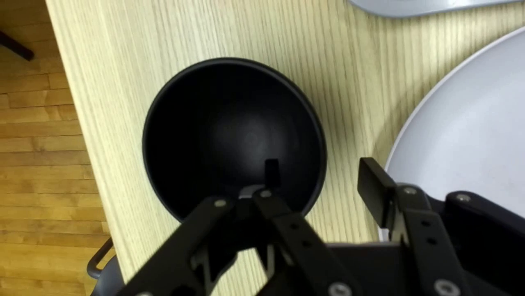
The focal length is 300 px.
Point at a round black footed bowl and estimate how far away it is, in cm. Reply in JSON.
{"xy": [232, 121], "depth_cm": 23.7}
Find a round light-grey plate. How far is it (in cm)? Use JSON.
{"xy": [458, 151], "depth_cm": 21.6}
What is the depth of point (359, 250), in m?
0.092
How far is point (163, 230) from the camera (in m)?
0.284
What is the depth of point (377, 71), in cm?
21.9
